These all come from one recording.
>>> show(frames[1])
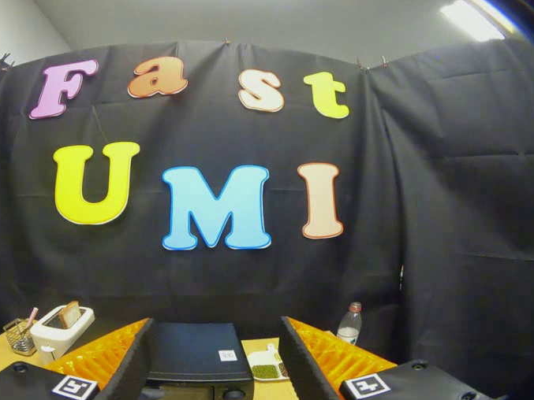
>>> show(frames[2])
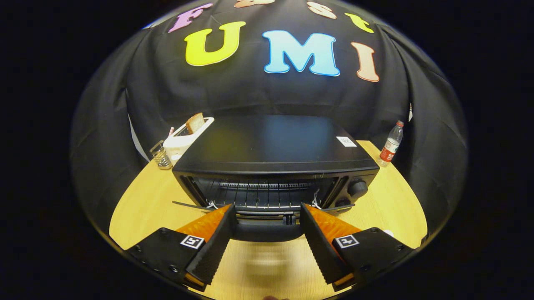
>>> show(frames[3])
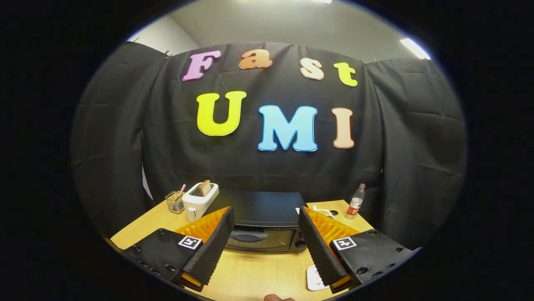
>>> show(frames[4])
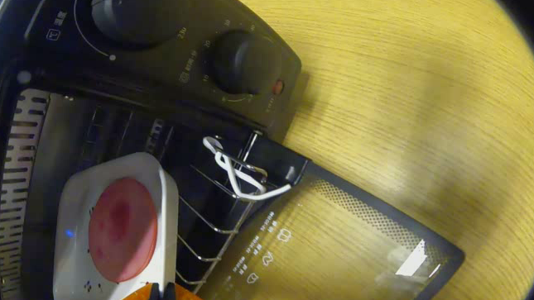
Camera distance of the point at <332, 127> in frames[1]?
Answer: About 1.048 m
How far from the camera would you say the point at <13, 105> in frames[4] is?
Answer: About 0.063 m
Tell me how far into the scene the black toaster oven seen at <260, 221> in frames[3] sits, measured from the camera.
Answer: About 0.317 m
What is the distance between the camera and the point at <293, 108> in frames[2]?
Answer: About 0.598 m
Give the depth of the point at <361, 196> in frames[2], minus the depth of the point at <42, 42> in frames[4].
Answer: 0.123 m
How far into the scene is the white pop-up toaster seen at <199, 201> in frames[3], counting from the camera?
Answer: About 0.419 m
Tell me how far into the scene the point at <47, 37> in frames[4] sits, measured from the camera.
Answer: About 0.062 m
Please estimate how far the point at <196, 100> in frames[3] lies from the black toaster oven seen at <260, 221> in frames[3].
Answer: About 0.871 m
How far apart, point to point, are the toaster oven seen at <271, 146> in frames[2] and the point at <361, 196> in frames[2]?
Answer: About 0.190 m
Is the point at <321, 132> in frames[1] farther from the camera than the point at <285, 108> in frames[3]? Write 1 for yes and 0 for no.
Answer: 1
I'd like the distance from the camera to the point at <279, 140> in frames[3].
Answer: About 0.784 m
